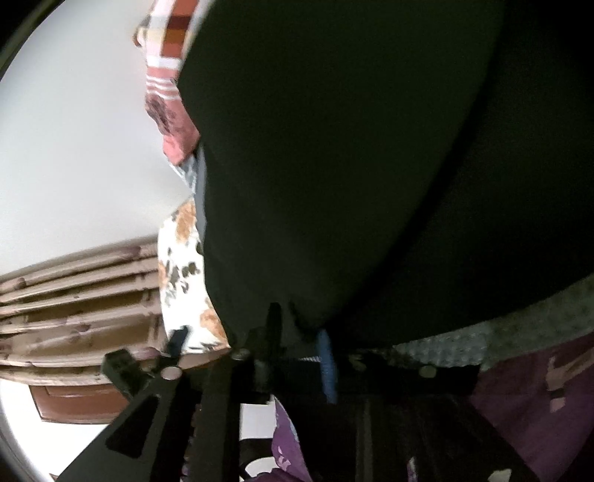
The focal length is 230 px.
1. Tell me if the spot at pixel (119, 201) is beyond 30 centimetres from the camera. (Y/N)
Y.
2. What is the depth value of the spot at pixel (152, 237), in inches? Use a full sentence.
The z-distance from the camera to the spot at pixel (152, 237) is 42.8 inches.
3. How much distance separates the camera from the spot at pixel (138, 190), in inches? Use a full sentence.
The estimated depth of the spot at pixel (138, 190) from the camera is 28.8 inches.
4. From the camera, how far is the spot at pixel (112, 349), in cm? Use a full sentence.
The spot at pixel (112, 349) is at a depth of 78.6 centimetres.
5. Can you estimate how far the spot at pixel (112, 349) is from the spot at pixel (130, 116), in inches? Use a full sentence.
As the crow flies, the spot at pixel (130, 116) to the spot at pixel (112, 349) is 40.6 inches.
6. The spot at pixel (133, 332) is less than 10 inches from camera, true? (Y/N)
N.
